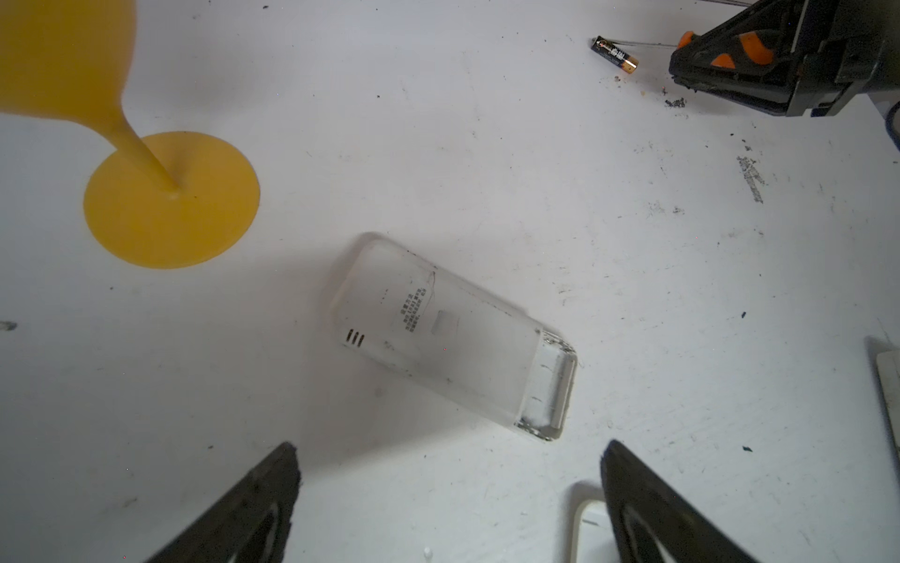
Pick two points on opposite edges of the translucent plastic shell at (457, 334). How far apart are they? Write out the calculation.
Physical size ≈ 5.5 cm
Opposite edges: (430, 390), (481, 288)
Size in the image = √((481 - 430)² + (390 - 288)²) = 114 px
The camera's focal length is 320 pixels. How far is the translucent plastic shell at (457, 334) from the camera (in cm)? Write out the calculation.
Distance from the camera = focal length · physical size / size in the image = 320 · 5.5 / 114 = 15.4 cm
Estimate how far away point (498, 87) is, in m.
0.244
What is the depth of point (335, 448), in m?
0.147
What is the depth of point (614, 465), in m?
0.088
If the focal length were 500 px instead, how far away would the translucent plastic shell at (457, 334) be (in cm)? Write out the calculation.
Distance from the camera = focal length · physical size / size in the image = 500 · 5.5 / 114 = 24.1 cm
